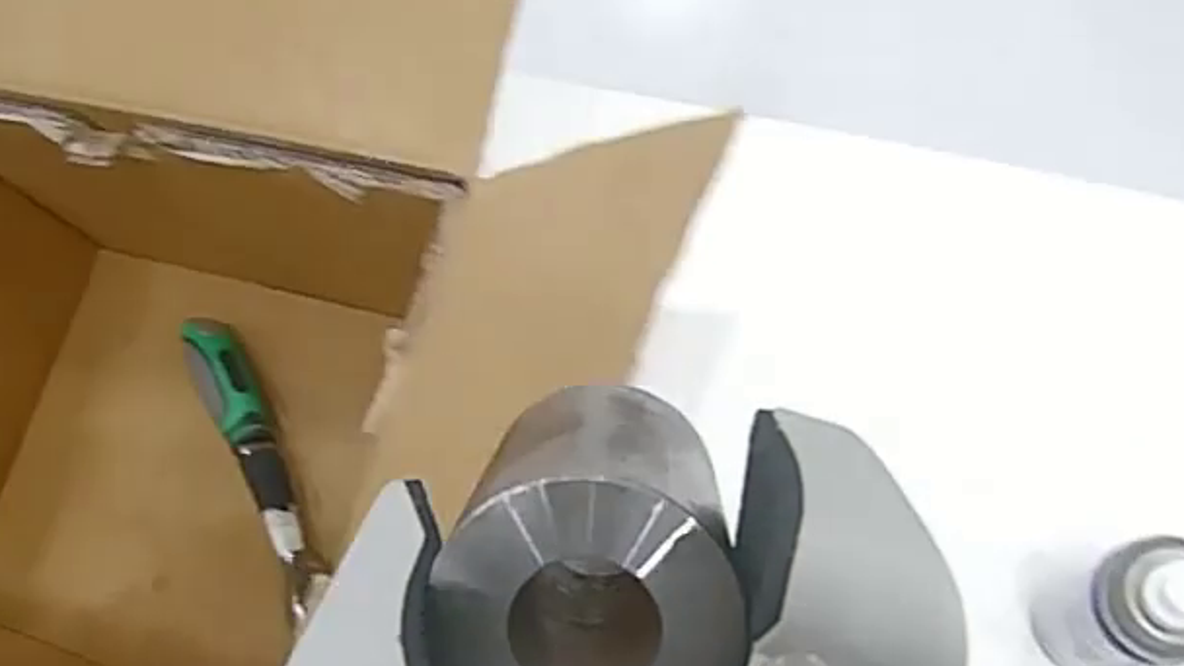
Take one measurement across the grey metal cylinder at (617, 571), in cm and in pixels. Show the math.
Actual size ~ 3.5 cm
Edge pixels: (429, 616), (726, 545)
Size in pixels = sqrt((726 - 429)**2 + (616 - 545)**2) = 305 px
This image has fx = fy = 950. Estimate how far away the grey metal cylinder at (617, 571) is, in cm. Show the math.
Distance from the camera = focal length * actual size / size in pixels = 950 * 3.5 / 305 = 10.9 cm
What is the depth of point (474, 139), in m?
0.315
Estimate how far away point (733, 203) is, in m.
0.473
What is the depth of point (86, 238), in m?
0.528
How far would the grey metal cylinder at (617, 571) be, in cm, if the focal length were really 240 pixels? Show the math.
Distance from the camera = focal length * actual size / size in pixels = 240 * 3.5 / 305 = 2.8 cm
